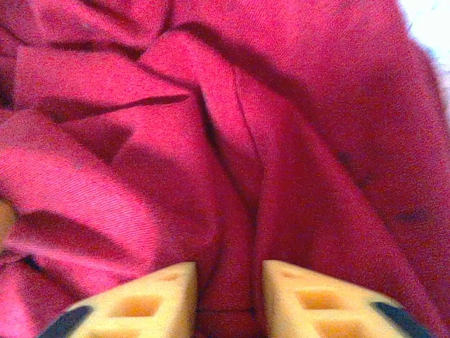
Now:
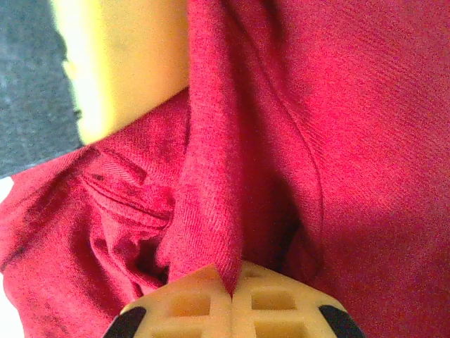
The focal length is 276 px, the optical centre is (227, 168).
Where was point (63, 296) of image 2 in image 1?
out of view
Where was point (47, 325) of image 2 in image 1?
out of view
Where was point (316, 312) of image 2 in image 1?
on the gripper
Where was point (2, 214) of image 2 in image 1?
out of view
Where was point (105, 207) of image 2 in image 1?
out of view
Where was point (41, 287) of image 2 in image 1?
out of view
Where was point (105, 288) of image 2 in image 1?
out of view
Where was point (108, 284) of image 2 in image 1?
out of view
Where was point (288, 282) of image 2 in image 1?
on the gripper
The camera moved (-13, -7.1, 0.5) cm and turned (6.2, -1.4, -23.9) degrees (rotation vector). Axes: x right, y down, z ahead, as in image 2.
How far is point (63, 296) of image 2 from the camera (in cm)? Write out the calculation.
In image 1: out of view, so can't triangulate
Estimated depth ~ 15.3 cm
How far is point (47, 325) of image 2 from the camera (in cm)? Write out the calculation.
In image 1: out of view, so can't triangulate
Estimated depth ~ 16.1 cm
